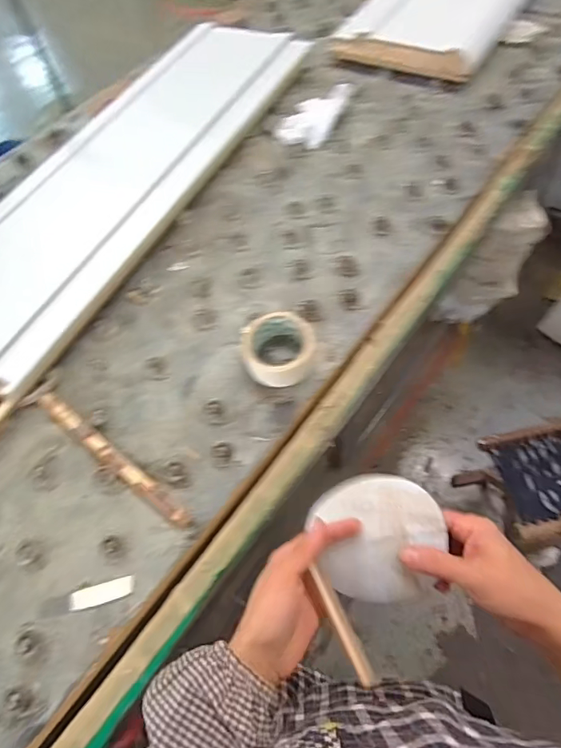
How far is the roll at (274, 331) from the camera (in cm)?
62.4
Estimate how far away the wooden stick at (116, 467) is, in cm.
58.3
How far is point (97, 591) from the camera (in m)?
0.508
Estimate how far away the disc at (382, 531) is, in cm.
40.3
